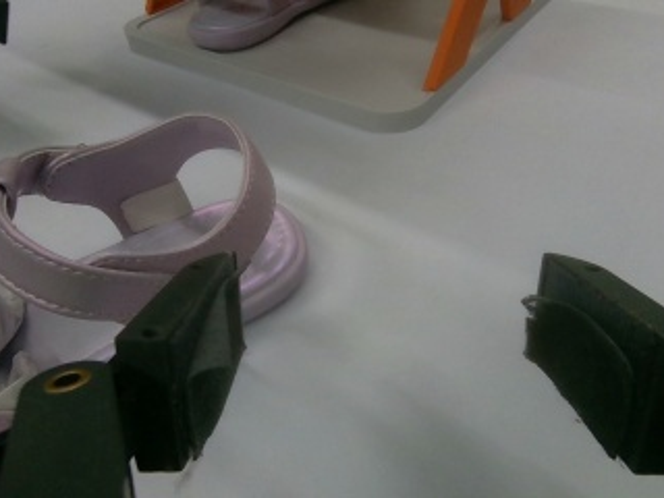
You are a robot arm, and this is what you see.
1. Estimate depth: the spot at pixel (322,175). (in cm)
From the lens, the spot at pixel (322,175) is about 21.6 centimeters away.
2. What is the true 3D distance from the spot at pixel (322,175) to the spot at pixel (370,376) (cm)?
Between the spot at pixel (322,175) and the spot at pixel (370,376), the distance is 10.5 centimeters.
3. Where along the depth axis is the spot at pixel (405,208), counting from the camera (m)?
Measured from the camera, the spot at pixel (405,208) is 0.196 meters away.
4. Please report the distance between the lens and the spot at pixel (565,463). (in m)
Looking through the camera, the spot at pixel (565,463) is about 0.123 meters away.
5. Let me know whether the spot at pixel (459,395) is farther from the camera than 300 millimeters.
no
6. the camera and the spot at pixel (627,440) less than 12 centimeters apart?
yes
